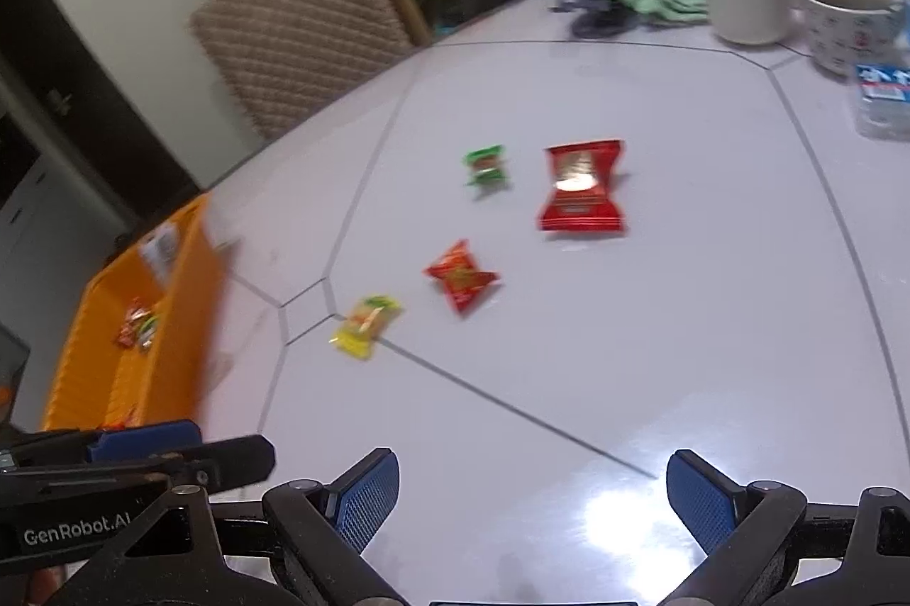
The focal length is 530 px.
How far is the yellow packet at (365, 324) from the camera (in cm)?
35.3
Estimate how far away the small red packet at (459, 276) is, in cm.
33.4
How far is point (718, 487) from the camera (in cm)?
10.4
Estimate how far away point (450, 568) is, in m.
0.24
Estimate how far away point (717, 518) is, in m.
0.10
